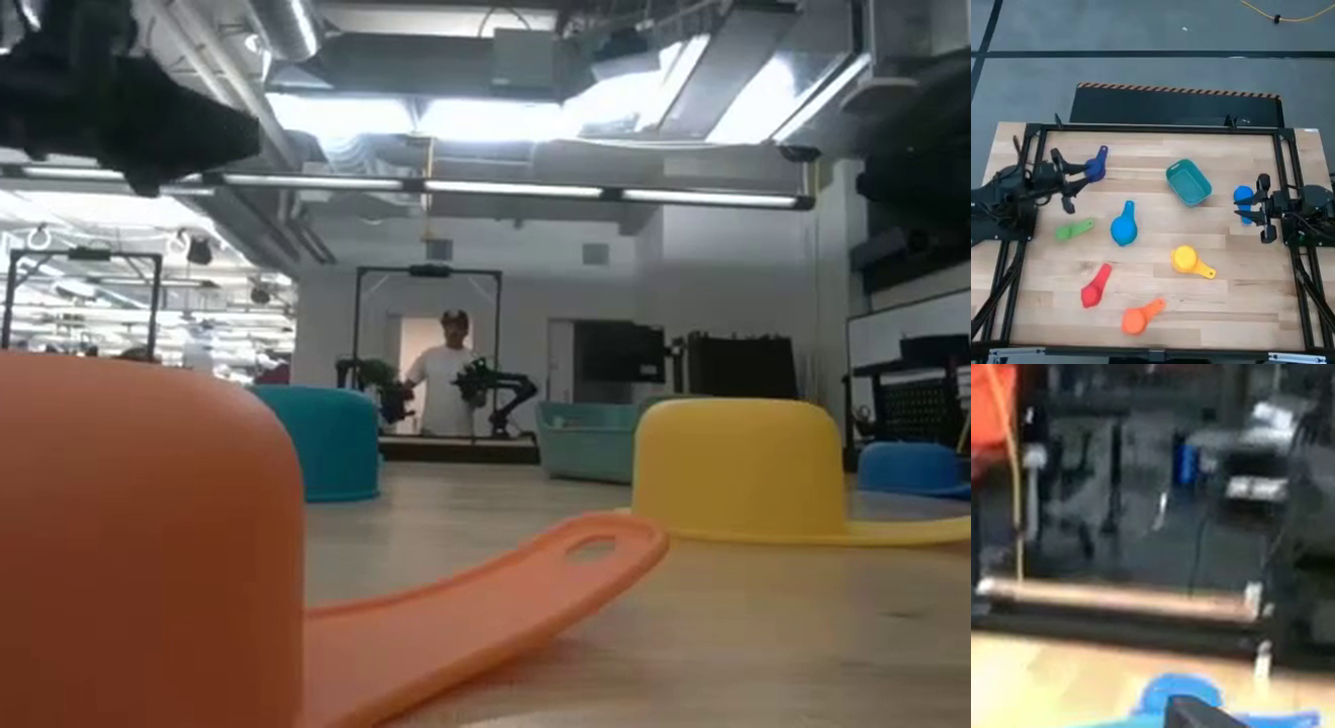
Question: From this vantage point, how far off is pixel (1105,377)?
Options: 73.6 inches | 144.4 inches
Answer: 144.4 inches

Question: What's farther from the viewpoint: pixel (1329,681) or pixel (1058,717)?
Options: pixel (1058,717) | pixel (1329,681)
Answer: pixel (1329,681)

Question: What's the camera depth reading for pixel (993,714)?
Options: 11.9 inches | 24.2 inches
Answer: 24.2 inches

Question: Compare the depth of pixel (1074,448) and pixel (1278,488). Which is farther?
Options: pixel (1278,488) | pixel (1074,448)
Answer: pixel (1074,448)

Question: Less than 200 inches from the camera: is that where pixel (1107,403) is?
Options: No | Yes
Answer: Yes

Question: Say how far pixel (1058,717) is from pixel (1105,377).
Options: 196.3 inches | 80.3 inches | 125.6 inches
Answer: 125.6 inches

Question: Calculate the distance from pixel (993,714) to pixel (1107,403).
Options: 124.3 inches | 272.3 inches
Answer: 124.3 inches

